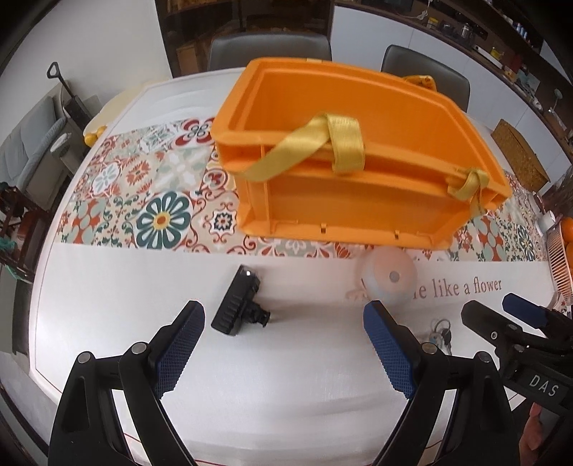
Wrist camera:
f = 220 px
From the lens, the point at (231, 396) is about 18.5 centimetres away.
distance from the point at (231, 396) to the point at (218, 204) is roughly 23.3 centimetres
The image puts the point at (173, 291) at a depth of 23.0 centimetres.
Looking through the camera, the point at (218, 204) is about 28.1 centimetres away.
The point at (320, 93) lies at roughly 24.1 centimetres from the camera.
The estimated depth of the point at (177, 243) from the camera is 25.7 centimetres.
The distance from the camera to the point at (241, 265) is 21.8 centimetres.
